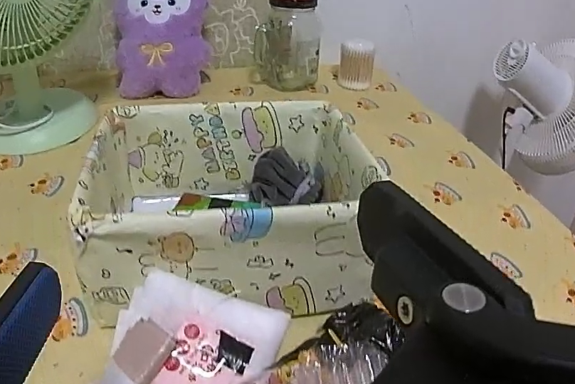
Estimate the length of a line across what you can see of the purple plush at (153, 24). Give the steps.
Actual span ≈ 12.7 cm
Edge pixels: (116, 27), (203, 22)
Span in the image = √((203 − 116)² + (27 − 22)²) = 87 px
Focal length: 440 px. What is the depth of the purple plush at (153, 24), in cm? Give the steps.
Distance = focal length × actual span ÷ span in the image = 440 × 12.7 ÷ 87 = 64.2 cm
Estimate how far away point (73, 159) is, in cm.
47.6
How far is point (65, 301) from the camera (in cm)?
29.3
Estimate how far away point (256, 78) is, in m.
0.70
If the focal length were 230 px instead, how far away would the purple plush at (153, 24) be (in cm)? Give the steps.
Distance = focal length × actual span ÷ span in the image = 230 × 12.7 ÷ 87 = 33.6 cm
